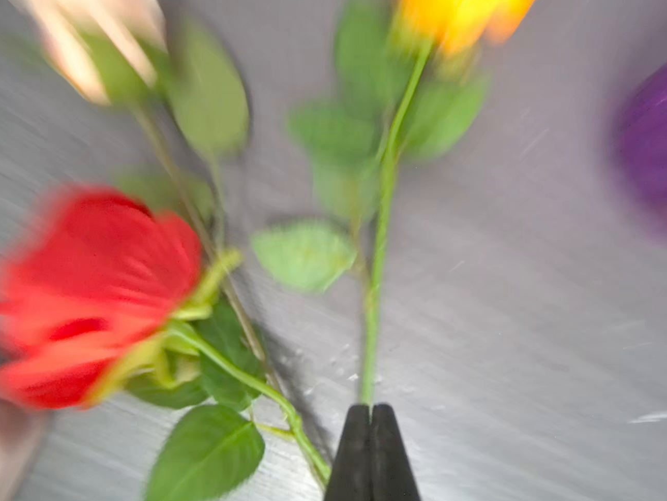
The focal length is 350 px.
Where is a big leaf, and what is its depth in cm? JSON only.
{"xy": [304, 252], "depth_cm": 17.4}
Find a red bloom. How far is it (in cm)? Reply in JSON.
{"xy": [90, 287], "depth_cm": 11.5}
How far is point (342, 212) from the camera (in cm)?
18.5
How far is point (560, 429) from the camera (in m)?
0.205
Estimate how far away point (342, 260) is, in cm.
17.9
